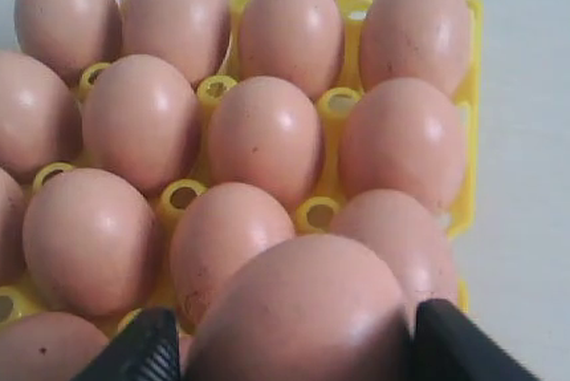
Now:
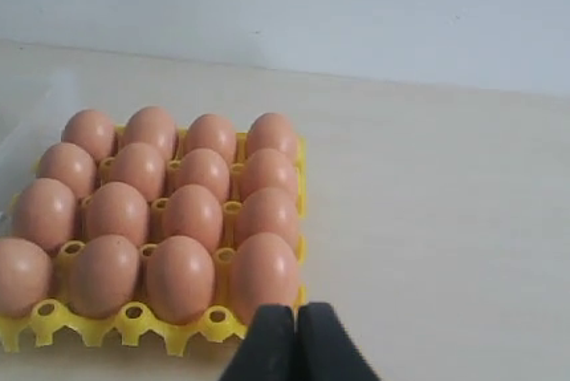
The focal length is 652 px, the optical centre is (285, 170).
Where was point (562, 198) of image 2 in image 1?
out of view
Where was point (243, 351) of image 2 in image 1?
on the gripper
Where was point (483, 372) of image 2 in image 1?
out of view
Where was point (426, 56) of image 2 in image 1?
out of view
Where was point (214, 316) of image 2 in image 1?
out of view
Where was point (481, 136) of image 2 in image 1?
out of view
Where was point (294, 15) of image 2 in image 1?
out of view
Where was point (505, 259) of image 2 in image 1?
out of view
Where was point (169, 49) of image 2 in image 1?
out of view
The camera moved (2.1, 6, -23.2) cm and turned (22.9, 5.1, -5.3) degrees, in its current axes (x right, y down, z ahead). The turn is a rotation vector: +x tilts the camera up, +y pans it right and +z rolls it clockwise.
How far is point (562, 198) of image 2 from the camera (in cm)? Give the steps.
Match in image 1: out of view, so can't triangulate
Depth by eye ≈ 56.3 cm
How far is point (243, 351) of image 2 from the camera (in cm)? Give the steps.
Match in image 1: it moves with the camera, so can't triangulate
Depth by eye ≈ 9.8 cm
